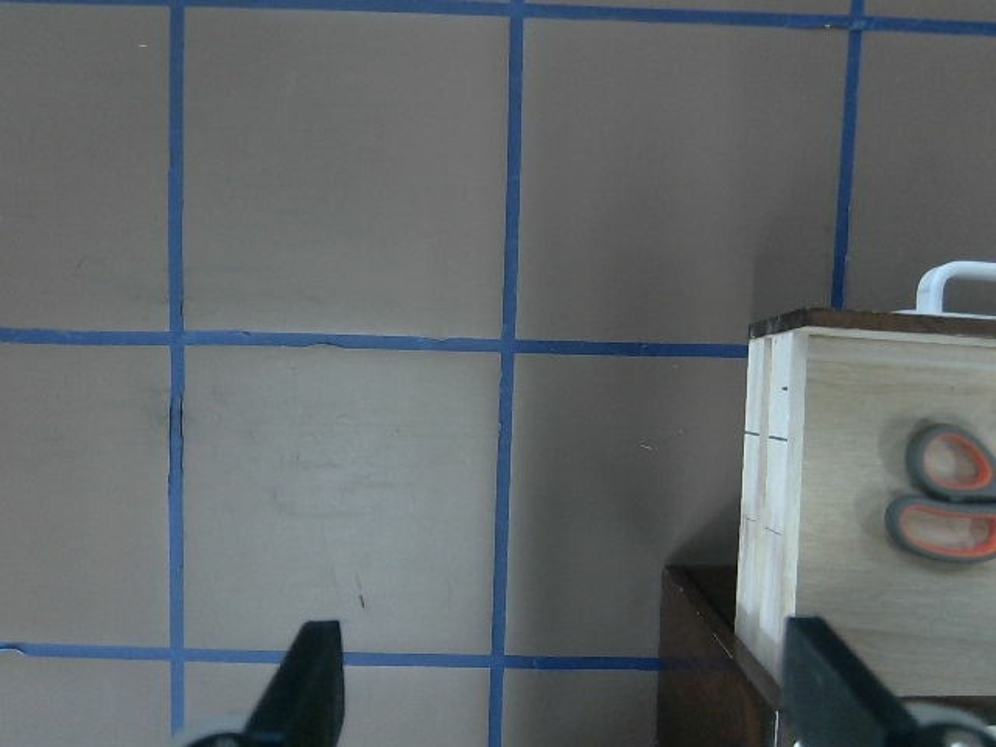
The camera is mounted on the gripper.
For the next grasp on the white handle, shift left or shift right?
Right
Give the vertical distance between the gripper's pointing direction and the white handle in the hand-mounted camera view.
Up: 3.4 in
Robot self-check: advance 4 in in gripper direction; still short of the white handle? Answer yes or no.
Yes
